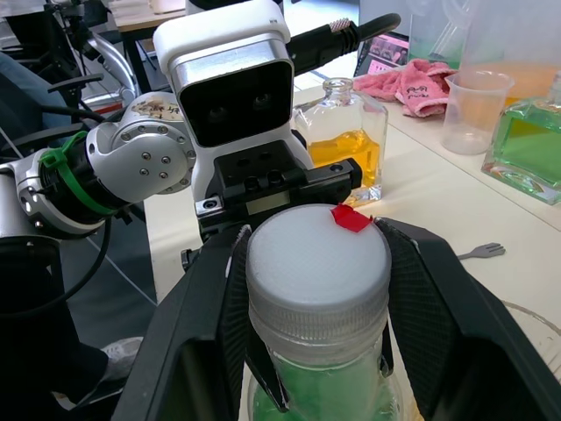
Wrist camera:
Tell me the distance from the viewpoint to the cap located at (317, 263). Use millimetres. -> About 83 millimetres
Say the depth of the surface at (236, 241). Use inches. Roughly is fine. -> About 3 inches
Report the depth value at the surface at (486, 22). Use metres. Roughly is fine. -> About 0.48 metres
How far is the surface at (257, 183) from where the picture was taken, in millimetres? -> About 136 millimetres
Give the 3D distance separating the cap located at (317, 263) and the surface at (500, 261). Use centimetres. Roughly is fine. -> About 31 centimetres
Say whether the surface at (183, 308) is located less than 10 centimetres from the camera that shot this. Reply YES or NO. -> YES
